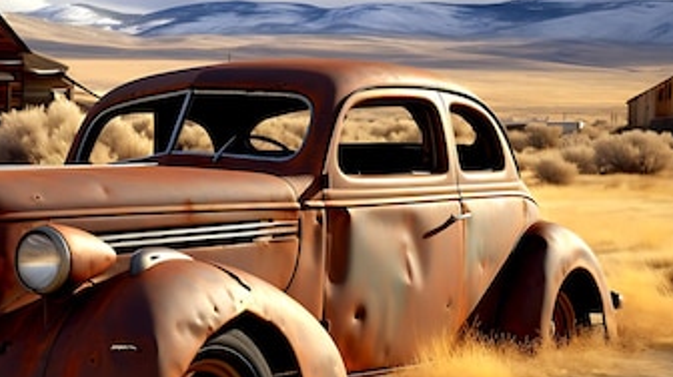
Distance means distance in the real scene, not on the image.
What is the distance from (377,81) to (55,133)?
82.7 ft

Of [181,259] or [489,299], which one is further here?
[489,299]

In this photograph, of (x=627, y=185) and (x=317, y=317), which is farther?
(x=627, y=185)

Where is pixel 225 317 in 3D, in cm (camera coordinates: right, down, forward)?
(-45, 52, 548)

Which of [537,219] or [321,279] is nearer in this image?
[321,279]

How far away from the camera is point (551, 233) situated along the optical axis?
8237 mm

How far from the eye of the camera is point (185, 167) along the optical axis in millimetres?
6717

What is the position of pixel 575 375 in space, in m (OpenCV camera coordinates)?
(1.40, 1.10, 8.09)

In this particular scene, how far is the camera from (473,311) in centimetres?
778

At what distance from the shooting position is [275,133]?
115 ft

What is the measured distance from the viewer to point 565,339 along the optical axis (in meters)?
8.52

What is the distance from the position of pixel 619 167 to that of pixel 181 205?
30058 millimetres

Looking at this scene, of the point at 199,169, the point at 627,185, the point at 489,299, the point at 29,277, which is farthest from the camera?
the point at 627,185

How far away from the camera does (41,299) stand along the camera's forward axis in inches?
216

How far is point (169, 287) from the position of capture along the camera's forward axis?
17.7ft

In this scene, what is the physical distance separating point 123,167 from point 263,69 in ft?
3.63

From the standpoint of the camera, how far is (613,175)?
33.3m

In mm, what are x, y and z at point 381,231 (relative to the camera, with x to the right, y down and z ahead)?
(225, 216, 6864)

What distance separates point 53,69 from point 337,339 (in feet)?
109

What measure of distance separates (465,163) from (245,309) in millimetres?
3075

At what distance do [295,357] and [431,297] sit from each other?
5.21 ft

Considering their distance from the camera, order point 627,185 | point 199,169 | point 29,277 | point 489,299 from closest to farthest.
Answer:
point 29,277 < point 199,169 < point 489,299 < point 627,185

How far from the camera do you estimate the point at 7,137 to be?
103 ft
